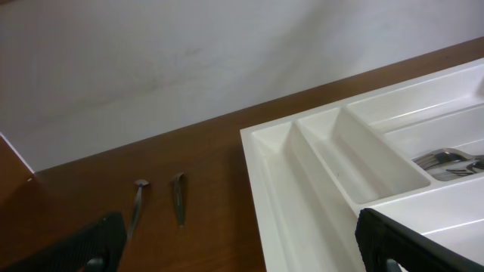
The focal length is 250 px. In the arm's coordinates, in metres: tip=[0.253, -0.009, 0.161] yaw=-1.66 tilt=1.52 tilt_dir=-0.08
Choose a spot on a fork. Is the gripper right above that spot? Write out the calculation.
Fork: at (442, 156)
Where the gripper would land: below the image
Offset right in the image: about 0.223 m
Offset up in the image: about 0.195 m
Image right, in the arm's axes = (cos(yaw), sin(yaw)) = (cos(-1.66), sin(-1.66)) = (-0.089, -0.996)
Image up, in the arm's axes = (-sin(yaw), cos(yaw)) = (0.996, -0.089)
Move = offset right * image right + offset up * image up = 0.223 * (-0.089, -0.996) + 0.195 * (0.996, -0.089) = (0.174, -0.239) m
Goal = tip + move = (0.253, -0.009) + (0.174, -0.239) = (0.427, -0.248) m
Distance to move = sqrt(0.174^2 + (-0.239)^2) = 0.296 m
Lined up (within 0.02 m)? 0.296 >= 0.02, so no
